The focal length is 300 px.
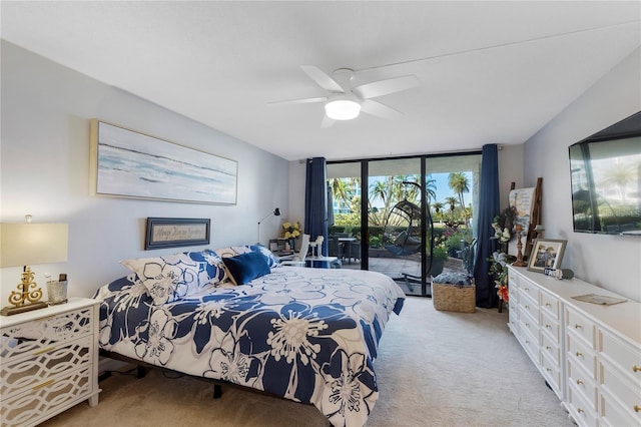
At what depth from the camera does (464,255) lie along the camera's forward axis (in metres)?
4.68

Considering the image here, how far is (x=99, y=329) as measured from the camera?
2227 mm

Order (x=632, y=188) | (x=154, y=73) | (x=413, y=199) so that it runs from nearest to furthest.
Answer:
1. (x=632, y=188)
2. (x=154, y=73)
3. (x=413, y=199)

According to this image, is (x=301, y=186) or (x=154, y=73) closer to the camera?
(x=154, y=73)

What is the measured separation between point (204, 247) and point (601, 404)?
3.48 meters

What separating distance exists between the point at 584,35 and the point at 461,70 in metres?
0.68

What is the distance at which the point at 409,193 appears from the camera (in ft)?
16.4

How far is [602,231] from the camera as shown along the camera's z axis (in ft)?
6.82

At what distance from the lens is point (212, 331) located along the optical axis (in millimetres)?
1969

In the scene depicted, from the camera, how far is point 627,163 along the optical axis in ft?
5.91

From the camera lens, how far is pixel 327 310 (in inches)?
79.9

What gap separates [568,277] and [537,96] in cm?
160

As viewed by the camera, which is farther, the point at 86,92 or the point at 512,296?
the point at 512,296

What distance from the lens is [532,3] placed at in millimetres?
1496

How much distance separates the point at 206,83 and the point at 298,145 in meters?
2.10

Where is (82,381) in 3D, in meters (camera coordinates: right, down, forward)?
(-1.60, 1.13, 1.99)

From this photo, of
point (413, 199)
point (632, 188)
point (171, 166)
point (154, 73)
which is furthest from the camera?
point (413, 199)

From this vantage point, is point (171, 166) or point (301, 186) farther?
point (301, 186)

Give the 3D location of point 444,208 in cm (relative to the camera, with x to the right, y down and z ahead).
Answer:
(202, -7, 482)

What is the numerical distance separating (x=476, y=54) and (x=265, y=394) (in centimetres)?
257

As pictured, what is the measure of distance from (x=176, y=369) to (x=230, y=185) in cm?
236

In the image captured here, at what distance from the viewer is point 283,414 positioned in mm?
1983

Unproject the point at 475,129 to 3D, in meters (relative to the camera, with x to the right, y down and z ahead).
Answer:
(1.89, -1.02, 3.62)
